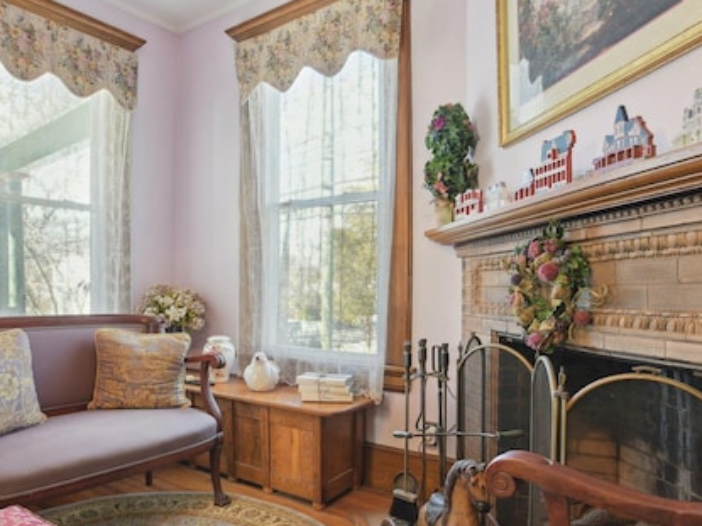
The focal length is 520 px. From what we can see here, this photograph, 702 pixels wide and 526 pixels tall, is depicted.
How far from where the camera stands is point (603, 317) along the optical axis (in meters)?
1.65

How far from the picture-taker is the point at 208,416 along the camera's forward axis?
2609mm

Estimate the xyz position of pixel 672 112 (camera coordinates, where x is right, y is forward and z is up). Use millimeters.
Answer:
(848, 1531, 400)

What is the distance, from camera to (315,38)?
313 cm

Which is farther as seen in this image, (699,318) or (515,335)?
(515,335)

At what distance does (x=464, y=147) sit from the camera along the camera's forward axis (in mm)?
2557

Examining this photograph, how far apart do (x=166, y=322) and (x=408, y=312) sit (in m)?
1.66

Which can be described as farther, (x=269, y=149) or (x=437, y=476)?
(x=269, y=149)

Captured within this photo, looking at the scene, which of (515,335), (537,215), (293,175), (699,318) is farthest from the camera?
(293,175)

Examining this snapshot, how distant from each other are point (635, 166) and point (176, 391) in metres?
2.31

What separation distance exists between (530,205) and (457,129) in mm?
913

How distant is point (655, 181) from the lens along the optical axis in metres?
1.32

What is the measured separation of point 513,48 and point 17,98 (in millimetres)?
2755

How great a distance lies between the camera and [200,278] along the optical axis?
12.2ft

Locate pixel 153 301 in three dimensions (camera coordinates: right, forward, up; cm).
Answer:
(-139, 346, -27)

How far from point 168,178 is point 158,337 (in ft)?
4.94

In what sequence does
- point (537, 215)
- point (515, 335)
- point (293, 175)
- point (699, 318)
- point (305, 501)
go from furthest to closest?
point (293, 175) → point (305, 501) → point (515, 335) → point (537, 215) → point (699, 318)

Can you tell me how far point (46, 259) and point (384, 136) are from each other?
2.20m

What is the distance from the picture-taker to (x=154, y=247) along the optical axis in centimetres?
371

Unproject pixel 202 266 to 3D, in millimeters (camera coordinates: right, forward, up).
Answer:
(-1106, 3709, -27)

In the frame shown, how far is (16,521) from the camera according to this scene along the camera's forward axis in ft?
4.52

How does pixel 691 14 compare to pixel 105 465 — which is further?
pixel 105 465

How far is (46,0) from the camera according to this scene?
9.94 ft
